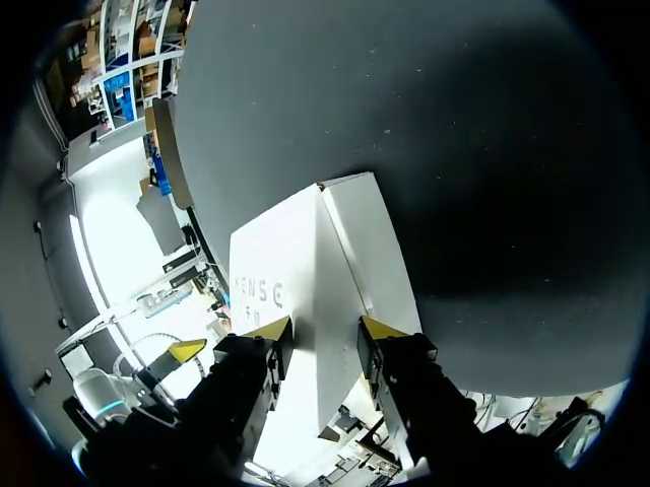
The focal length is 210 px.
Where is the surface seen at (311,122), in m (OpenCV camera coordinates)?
(-0.011, -0.086, 0.133)

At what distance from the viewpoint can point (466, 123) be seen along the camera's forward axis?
6.8 cm

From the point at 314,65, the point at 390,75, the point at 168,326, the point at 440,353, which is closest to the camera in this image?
the point at 390,75

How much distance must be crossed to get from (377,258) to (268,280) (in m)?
0.067

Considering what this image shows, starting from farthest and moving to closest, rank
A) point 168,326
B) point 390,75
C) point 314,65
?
point 168,326 → point 314,65 → point 390,75

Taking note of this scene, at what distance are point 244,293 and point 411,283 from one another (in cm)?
12.5

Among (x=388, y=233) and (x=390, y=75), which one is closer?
(x=390, y=75)

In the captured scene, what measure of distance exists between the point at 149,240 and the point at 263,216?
335.3 cm

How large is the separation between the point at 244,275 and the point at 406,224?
12.4cm

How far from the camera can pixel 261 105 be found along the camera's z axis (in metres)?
0.161

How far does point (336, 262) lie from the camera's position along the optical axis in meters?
0.104

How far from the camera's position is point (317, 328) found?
95 millimetres

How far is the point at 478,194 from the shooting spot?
0.259 ft

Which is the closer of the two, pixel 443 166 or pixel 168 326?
pixel 443 166

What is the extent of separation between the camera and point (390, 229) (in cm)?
12.2

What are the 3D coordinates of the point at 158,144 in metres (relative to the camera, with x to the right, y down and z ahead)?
(-1.466, -0.866, 1.277)

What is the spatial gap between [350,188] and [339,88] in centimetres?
6.6

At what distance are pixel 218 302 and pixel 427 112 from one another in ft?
5.465

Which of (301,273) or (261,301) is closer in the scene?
(301,273)

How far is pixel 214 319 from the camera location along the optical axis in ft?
9.131

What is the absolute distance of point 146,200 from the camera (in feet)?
7.098

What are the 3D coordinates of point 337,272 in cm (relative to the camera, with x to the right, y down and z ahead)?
(0.5, 1.4, 10.4)

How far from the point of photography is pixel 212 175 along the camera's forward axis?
350 millimetres
